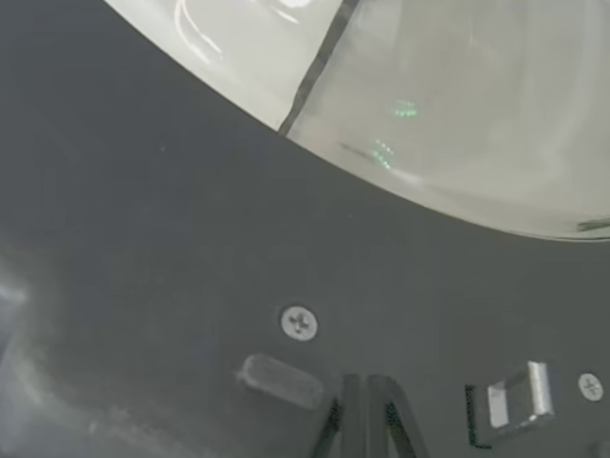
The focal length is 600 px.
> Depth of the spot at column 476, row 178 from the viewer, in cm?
15.2 centimeters
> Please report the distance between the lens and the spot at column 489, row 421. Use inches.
4.5 inches
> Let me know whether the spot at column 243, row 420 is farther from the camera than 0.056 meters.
Yes
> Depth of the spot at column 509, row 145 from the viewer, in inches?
6.1 inches
